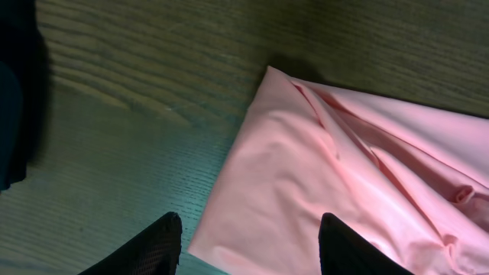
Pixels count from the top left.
The distance from the fingertips to the pink cloth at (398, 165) is 17.8 centimetres.
